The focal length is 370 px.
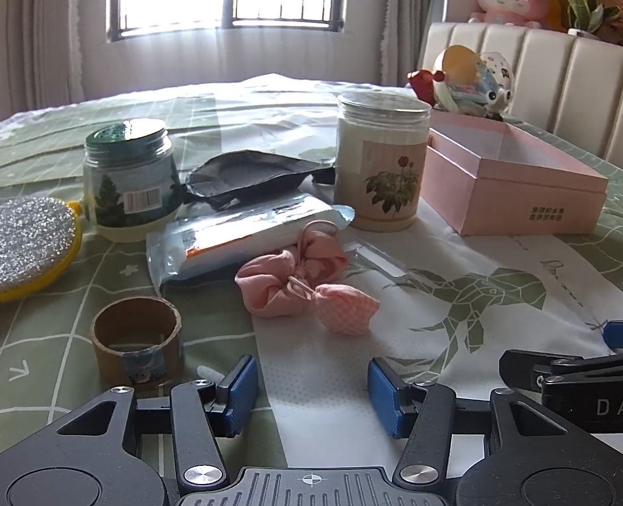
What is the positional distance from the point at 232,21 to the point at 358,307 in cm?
219.1

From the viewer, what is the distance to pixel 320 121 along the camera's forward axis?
0.61 meters

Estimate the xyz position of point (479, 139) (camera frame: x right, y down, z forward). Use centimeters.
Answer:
(22.9, -15.9, 45.1)

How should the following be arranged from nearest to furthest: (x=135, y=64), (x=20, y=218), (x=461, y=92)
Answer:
(x=20, y=218) < (x=461, y=92) < (x=135, y=64)

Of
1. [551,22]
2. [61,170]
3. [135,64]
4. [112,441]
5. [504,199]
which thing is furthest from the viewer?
[135,64]

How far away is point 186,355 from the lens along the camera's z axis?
0.16 meters

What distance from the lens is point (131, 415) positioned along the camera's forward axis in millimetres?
76

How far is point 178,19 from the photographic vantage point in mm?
1701

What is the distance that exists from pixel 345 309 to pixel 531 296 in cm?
14.2

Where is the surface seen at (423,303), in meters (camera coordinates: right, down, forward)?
(0.066, 0.029, 0.209)

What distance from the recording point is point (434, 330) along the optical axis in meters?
0.19

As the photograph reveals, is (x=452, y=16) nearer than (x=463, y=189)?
No

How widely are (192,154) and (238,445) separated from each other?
37.7cm

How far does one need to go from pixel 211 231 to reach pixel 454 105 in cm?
81.5

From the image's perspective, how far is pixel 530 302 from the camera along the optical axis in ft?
0.70

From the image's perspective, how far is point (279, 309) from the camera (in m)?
0.18

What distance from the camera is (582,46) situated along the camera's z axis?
2.120ft

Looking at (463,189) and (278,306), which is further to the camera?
(463,189)

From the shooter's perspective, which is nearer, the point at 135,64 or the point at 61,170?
the point at 61,170

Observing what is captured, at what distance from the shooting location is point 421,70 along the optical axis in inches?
36.30

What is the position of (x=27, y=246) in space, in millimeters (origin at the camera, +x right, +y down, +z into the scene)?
(-184, -8, 186)

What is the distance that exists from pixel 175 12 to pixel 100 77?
56.0 cm

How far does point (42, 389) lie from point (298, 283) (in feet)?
0.45
